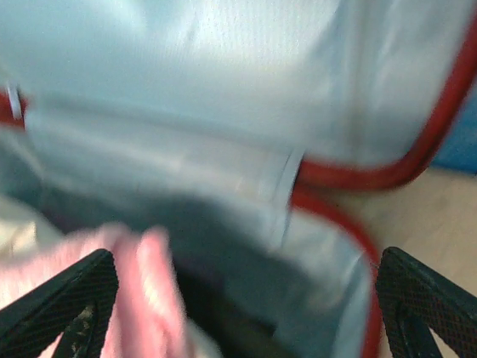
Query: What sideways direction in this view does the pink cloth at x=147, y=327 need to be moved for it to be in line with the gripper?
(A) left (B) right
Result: (B) right
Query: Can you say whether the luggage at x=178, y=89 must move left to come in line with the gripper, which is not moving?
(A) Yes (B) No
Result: (B) No
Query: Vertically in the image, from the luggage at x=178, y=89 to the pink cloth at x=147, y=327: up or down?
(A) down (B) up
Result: (A) down
